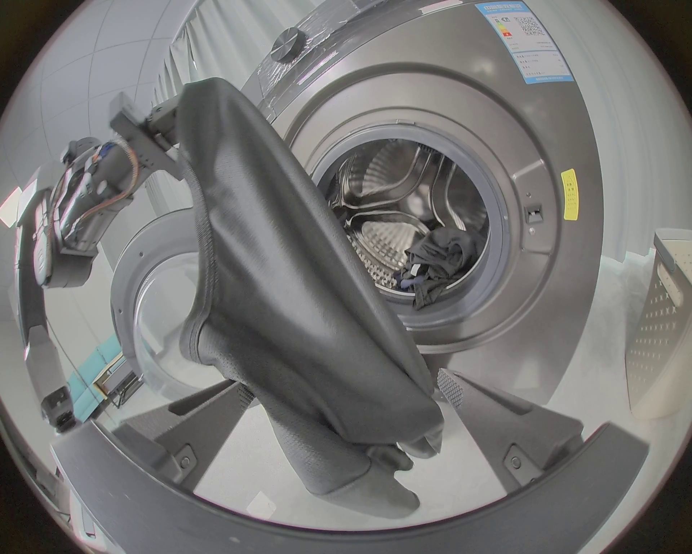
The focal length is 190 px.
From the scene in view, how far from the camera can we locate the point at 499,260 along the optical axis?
0.649ft

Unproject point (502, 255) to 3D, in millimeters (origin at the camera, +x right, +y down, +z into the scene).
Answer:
(196, -26, 193)

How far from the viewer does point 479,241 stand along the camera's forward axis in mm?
296

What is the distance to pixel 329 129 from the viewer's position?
0.220m

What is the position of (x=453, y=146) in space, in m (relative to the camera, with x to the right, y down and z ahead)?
(0.118, -0.143, 0.163)

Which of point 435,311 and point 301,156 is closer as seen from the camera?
point 301,156

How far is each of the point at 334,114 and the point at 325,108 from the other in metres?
0.017

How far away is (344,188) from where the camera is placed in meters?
0.581

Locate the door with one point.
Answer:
[145,237]

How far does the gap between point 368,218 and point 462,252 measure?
350 millimetres

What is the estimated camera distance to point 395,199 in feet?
1.652

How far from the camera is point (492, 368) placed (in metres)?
0.277

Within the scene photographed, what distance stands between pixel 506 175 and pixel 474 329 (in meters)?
0.232

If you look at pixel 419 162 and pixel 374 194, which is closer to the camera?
pixel 419 162

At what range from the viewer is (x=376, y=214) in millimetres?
567

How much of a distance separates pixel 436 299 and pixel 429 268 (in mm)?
68

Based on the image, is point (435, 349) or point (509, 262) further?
point (435, 349)

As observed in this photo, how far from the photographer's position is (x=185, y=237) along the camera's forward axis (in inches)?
10.63
